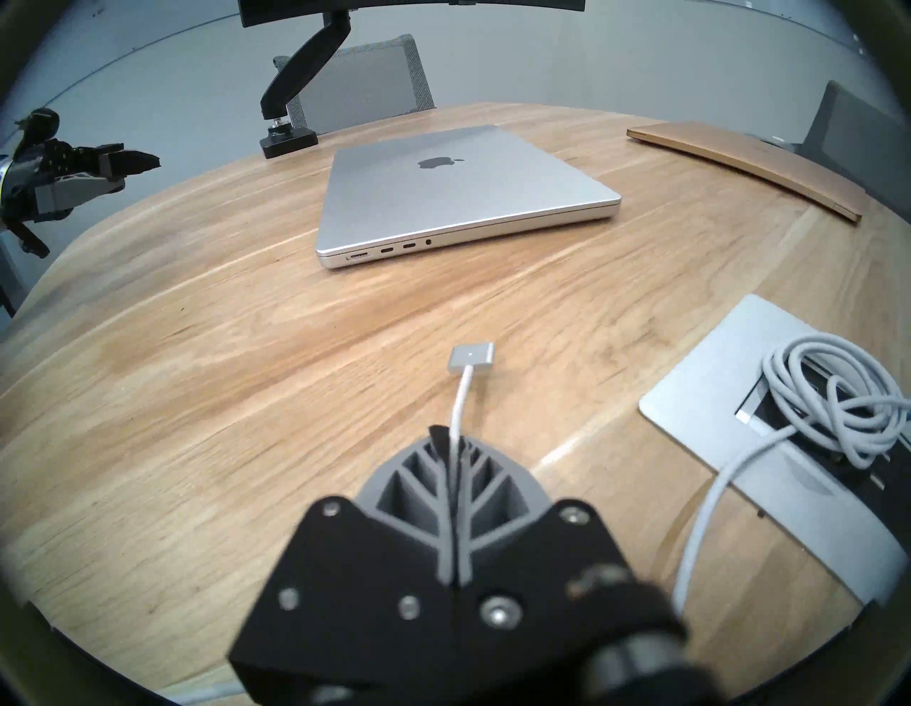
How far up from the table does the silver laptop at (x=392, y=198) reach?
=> approx. 1.8cm
